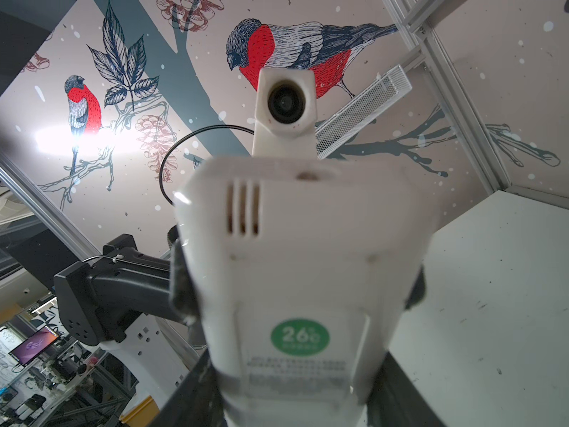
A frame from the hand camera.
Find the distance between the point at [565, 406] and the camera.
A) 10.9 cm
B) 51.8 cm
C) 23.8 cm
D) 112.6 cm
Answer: C
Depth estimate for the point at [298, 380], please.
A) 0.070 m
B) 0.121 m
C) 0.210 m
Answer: A
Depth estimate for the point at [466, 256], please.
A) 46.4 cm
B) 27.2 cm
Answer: A
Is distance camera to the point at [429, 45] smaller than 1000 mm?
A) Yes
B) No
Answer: A
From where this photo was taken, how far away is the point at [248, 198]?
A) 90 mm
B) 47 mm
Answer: B
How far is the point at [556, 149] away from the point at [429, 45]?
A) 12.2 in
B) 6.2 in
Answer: A
